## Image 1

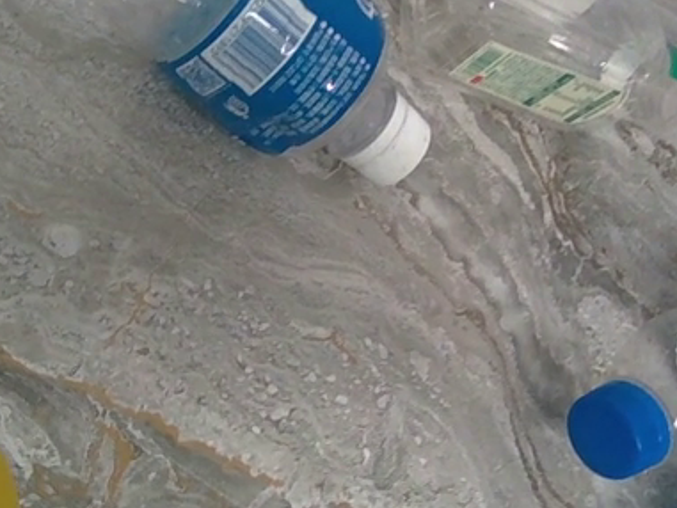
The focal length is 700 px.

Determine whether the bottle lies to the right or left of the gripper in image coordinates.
right
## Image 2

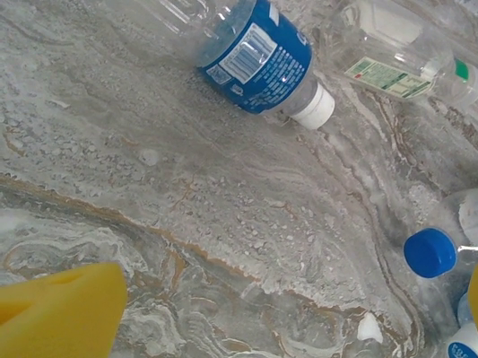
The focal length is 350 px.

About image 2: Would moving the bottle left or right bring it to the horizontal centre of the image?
left
